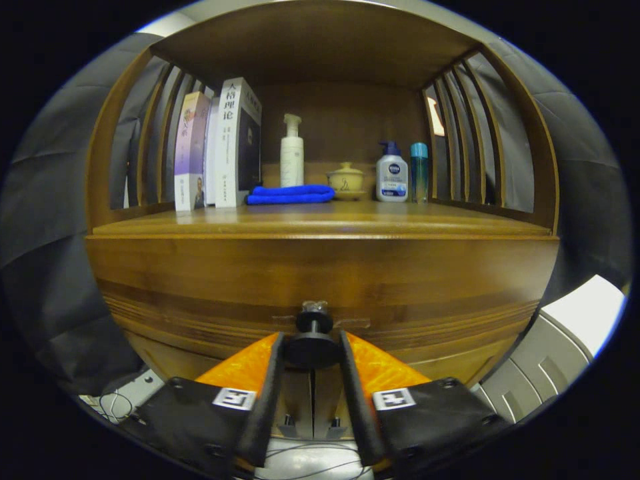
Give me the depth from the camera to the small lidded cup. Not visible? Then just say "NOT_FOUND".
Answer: Somewhere near 38.4 cm.
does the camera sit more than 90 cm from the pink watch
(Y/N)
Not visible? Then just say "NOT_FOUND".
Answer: NOT_FOUND
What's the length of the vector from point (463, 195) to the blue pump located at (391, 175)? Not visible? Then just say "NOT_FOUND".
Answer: About 14.5 cm, straight-line.
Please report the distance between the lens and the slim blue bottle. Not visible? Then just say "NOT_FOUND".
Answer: The slim blue bottle sits about 38.5 cm away.
